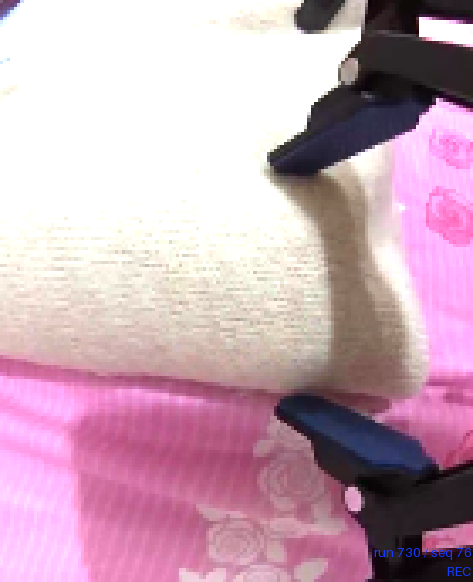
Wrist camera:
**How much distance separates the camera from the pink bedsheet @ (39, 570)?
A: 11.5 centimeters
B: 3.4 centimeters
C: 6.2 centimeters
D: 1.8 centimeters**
A

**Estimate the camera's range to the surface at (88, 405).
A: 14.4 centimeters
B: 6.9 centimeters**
A

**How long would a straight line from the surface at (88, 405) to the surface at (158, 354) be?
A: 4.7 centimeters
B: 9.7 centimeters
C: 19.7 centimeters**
A

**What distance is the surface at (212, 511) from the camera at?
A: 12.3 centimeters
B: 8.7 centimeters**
A

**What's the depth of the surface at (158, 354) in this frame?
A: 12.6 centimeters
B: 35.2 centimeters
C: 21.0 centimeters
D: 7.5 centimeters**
A

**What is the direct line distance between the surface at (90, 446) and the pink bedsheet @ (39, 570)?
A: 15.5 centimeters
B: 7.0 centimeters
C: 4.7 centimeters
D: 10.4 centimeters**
B

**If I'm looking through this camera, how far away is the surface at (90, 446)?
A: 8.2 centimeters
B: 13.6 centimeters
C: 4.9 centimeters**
B

